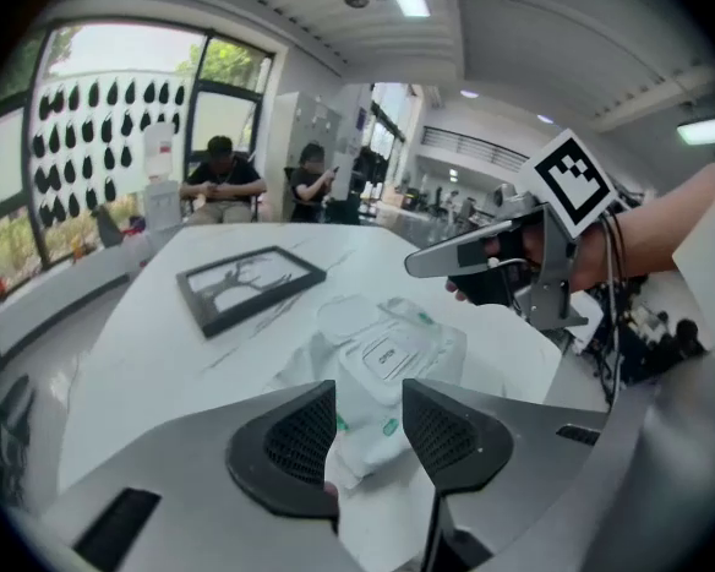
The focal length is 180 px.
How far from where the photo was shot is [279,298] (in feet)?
0.821

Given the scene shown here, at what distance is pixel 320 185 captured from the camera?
1696mm

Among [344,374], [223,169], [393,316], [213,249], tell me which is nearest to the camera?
[344,374]

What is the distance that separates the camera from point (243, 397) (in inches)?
5.27

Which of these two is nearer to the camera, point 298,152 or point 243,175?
point 243,175

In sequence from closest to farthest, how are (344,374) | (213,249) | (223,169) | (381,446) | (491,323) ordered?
1. (381,446)
2. (344,374)
3. (491,323)
4. (213,249)
5. (223,169)

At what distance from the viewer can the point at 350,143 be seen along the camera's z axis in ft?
10.178

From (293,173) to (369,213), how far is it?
204.6cm

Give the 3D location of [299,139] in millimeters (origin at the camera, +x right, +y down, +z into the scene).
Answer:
(-697, -1730, 1806)

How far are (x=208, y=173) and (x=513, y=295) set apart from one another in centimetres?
194.5

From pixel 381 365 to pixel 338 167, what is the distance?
6.794ft

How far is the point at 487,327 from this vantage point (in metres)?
0.289

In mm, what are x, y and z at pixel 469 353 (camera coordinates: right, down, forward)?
(159, 96, 229)

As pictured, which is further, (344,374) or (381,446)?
(344,374)

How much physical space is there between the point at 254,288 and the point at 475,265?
0.276 m

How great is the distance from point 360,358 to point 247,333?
0.435 ft

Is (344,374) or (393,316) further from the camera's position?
(393,316)

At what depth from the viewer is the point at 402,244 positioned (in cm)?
61.5

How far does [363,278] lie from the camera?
35.1 centimetres

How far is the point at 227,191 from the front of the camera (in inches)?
47.04

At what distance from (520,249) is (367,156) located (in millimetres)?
4341

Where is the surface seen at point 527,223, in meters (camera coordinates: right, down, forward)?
(0.136, -0.051, 0.112)

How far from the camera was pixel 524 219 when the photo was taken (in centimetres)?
11.0
